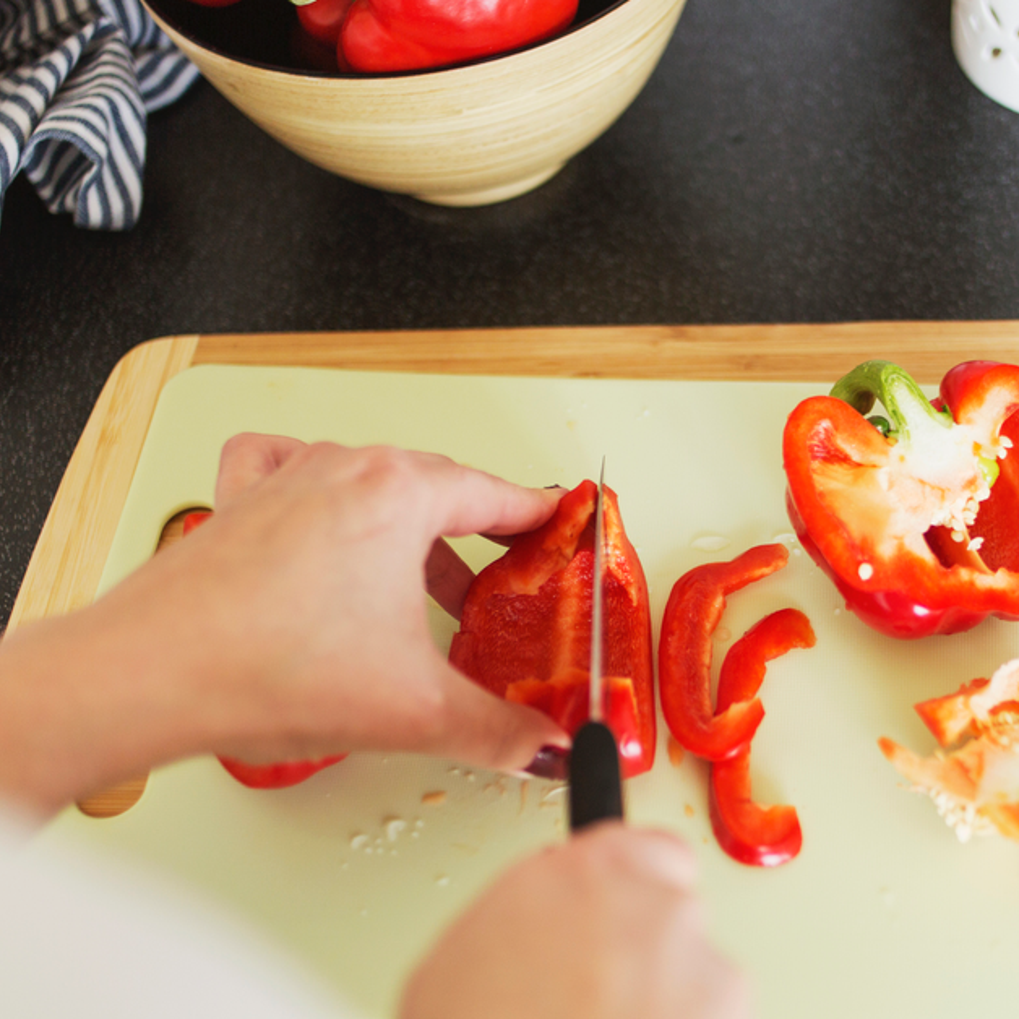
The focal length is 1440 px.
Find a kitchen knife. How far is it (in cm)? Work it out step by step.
Location: (594, 730)
Edge pixels: (589, 825), (602, 463)
Apparent size = √((602 − 589)² + (825 − 463)²) = 362 px
Actual size ≈ 8.0 cm
Distance from the camera = focal length × actual size ÷ apparent size = 1440 × 8.0 ÷ 362 = 31.8 cm
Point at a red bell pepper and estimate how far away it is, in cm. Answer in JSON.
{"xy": [940, 497], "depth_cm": 43.0}
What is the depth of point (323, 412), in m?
0.50
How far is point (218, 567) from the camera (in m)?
0.33
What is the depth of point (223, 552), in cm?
33.4
